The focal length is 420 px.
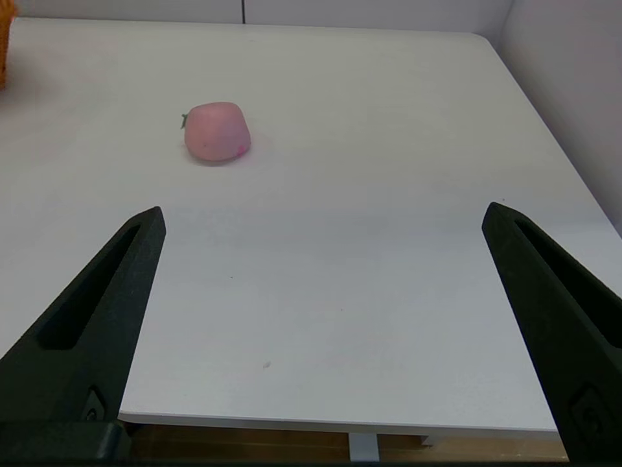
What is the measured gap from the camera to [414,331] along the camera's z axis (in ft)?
0.944

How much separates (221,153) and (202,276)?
14.1cm

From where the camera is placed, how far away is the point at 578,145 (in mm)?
467

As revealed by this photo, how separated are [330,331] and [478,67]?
486mm

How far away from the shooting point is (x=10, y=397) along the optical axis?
2.47 inches

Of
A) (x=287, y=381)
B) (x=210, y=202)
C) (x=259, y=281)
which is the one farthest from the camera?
(x=210, y=202)

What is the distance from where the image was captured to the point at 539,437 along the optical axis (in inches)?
9.96

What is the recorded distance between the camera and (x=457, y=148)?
448 mm

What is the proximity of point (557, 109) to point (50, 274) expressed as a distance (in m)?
0.559

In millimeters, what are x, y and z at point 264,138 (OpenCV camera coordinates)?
(-50, -100, 441)

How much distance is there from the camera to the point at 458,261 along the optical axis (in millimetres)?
336

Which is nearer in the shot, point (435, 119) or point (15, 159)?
point (15, 159)

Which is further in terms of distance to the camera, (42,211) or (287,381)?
(42,211)

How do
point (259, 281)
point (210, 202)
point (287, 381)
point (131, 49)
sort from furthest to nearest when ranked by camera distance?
1. point (131, 49)
2. point (210, 202)
3. point (259, 281)
4. point (287, 381)

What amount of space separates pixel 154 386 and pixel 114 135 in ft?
0.962

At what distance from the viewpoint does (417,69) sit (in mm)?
582

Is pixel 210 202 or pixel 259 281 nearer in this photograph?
pixel 259 281

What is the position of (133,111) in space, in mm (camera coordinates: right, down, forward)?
(-203, -139, 465)

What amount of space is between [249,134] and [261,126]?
0.040 metres

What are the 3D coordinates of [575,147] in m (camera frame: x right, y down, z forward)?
(0.286, -0.093, 0.472)

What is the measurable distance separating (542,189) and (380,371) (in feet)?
0.858

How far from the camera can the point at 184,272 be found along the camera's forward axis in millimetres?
310

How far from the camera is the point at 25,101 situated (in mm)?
471
